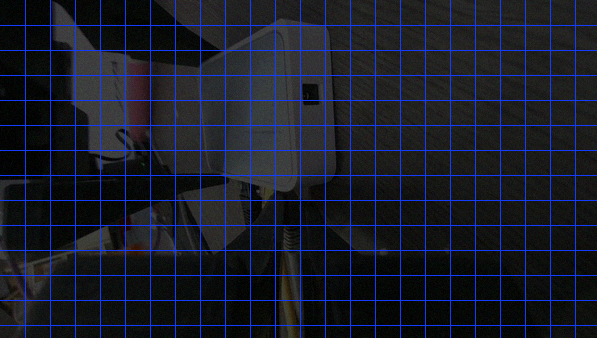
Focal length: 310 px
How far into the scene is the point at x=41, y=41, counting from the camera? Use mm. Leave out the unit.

119

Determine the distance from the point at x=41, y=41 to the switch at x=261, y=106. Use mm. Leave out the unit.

89

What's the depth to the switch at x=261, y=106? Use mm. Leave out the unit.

136

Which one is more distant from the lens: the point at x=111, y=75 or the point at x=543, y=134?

point at x=111, y=75

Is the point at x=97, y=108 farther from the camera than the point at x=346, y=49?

yes

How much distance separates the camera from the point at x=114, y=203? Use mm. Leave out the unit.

127

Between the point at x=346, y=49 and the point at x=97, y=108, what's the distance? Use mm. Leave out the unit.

697

